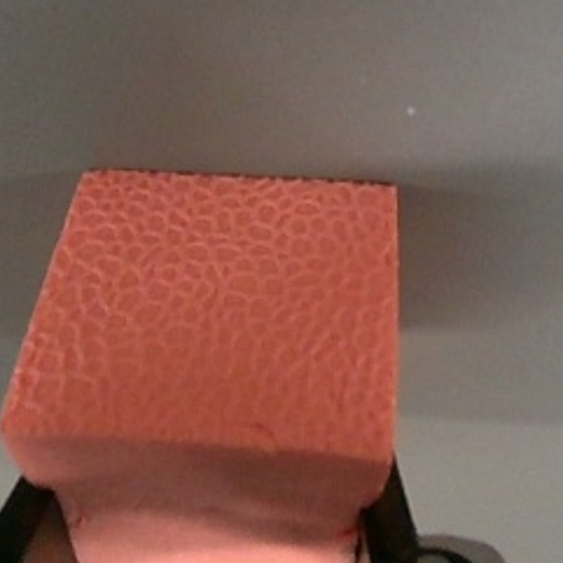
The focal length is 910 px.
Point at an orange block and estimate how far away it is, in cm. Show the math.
Pixel: (204, 388)
Edge pixels: (9, 398), (393, 419)
Size in pixels = sqrt((393 - 9)**2 + (419 - 398)**2) = 385 px
Actual size ~ 5.7 cm
Distance from the camera = focal length * actual size / size in pixels = 910 * 5.7 / 385 = 13.5 cm
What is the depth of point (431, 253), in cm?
17.4
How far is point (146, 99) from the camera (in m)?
0.157
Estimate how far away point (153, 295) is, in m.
0.146
